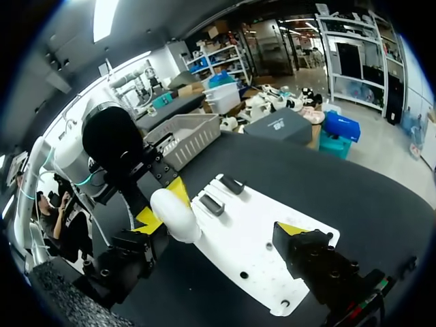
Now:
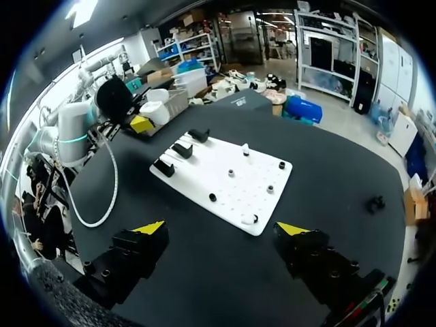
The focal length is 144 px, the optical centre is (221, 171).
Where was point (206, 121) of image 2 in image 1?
[242, 159]
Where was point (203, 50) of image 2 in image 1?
[232, 62]
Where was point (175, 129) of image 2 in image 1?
[205, 165]
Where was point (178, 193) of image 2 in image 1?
[205, 257]
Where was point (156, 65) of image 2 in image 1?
[186, 78]
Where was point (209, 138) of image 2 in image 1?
[245, 188]
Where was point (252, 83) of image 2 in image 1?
[288, 101]
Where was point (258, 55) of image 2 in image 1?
[287, 65]
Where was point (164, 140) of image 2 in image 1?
[192, 180]
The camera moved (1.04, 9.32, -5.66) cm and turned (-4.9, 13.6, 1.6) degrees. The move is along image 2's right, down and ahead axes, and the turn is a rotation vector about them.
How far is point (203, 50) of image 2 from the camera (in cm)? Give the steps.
In image 1: (232, 62)
Lens distortion: too large to triangulate
Estimated depth: about 266.2 cm
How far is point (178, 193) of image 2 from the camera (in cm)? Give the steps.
In image 1: (205, 257)
Lens distortion: too large to triangulate
Estimated depth: about 28.1 cm
